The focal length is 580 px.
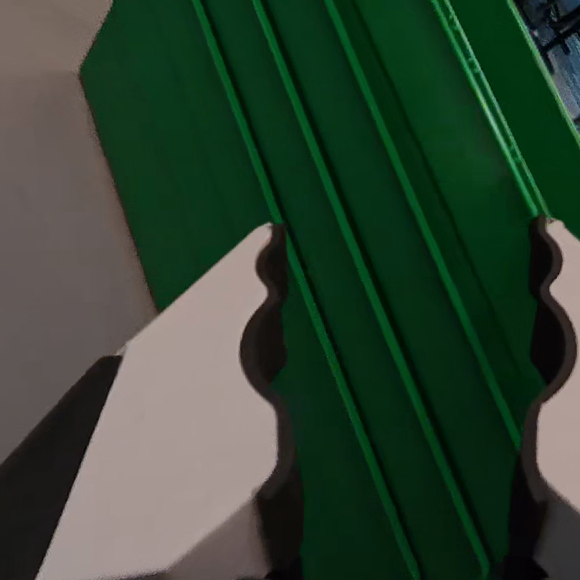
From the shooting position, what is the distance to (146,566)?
0.07 meters

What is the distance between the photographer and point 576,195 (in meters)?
0.22

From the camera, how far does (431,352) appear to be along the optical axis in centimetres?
15.5

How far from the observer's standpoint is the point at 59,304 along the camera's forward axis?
0.859 feet

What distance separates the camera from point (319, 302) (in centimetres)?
18.3

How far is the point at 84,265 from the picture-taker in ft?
0.91

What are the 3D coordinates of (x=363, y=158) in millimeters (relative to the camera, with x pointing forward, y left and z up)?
(170, -23, 39)

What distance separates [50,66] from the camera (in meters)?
0.31

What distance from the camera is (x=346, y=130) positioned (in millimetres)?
174

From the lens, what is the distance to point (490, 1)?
0.24 m
